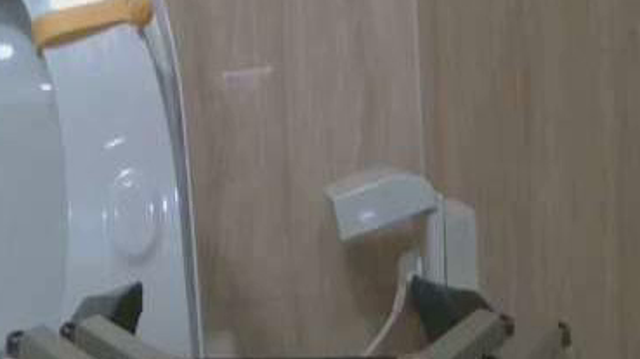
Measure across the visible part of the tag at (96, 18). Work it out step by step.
Real span: about 9.4 cm
Edge pixels: (31, 33), (151, 6)
Apparent span = sqrt((151 - 31)^2 + (33 - 6)^2) = 123 px
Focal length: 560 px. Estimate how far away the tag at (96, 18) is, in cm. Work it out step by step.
Distance from the camera = focal length * real span / apparent span = 560 * 9.4 / 123 = 42.8 cm
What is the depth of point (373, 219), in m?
0.63
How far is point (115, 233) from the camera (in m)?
0.38
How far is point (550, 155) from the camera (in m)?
0.49
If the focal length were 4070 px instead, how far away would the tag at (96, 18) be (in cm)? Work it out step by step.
Distance from the camera = focal length * real span / apparent span = 4070 * 9.4 / 123 = 311.0 cm
